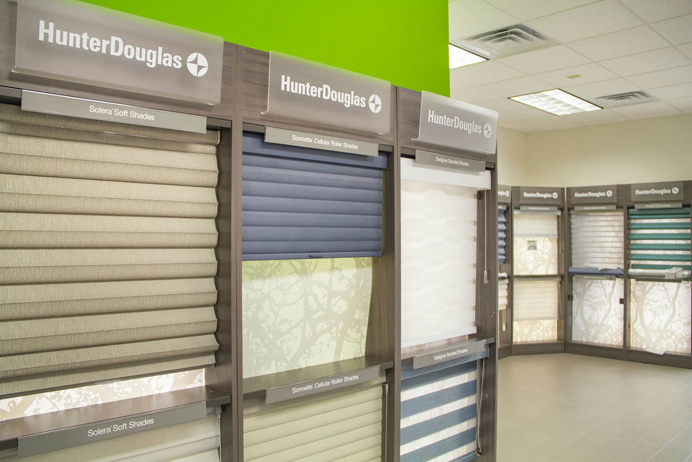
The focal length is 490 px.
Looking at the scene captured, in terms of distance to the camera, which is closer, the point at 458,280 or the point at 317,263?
the point at 317,263

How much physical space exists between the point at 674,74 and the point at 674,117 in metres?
2.46

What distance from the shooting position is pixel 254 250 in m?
2.06

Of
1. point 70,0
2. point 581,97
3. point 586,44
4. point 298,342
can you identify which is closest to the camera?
point 70,0

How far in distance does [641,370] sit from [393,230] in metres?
5.85

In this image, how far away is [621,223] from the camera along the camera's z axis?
7277 mm

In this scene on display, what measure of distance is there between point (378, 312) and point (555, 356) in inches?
233

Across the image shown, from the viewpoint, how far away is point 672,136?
7.97 m

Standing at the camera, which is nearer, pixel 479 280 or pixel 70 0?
pixel 70 0

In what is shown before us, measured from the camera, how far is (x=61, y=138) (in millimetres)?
1656

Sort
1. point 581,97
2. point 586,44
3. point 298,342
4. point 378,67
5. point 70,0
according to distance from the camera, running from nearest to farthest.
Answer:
point 70,0 → point 298,342 → point 378,67 → point 586,44 → point 581,97

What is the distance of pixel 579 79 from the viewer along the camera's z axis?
607 cm

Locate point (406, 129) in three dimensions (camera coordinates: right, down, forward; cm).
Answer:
(32, -53, 259)

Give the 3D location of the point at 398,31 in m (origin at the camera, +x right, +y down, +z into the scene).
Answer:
(0.32, -1.21, 2.99)

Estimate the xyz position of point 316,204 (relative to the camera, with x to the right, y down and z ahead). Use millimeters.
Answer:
(-138, -122, 2279)

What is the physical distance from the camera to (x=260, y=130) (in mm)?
2006

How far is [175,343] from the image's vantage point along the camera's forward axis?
6.17 ft

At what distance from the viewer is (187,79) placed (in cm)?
175

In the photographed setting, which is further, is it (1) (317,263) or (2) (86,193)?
(1) (317,263)

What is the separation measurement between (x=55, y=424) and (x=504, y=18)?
4.41 meters

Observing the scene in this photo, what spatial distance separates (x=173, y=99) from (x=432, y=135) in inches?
55.6

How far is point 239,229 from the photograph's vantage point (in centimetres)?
192

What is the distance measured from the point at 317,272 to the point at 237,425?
821 mm
